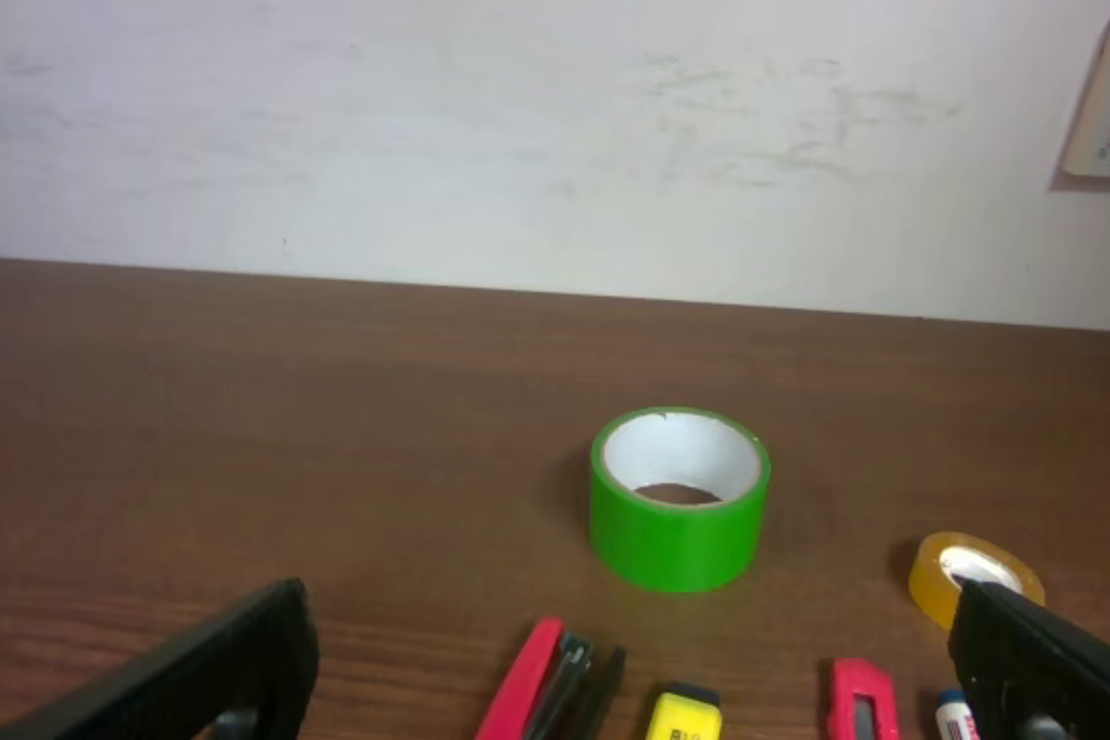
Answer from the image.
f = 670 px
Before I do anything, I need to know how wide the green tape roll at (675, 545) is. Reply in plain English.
The physical width of the green tape roll at (675, 545) comes out to 3.2 in.
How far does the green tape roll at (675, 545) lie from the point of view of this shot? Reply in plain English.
The depth of the green tape roll at (675, 545) is 11.9 in.
